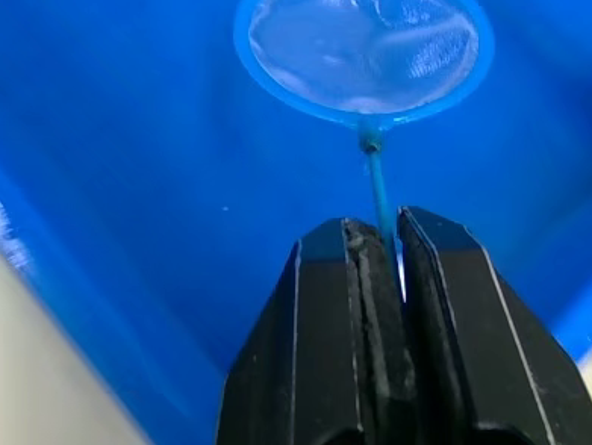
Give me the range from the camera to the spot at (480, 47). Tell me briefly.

6.6 in or so.

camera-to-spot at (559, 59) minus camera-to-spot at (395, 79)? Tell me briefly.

About 1.8 in further away.

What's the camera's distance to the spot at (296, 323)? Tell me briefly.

Depth: 2.6 in.

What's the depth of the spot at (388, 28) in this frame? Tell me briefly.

6.9 in.

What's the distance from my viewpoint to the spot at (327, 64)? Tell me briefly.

6.7 in from the camera.

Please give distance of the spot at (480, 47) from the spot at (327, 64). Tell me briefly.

I get 1.8 in.

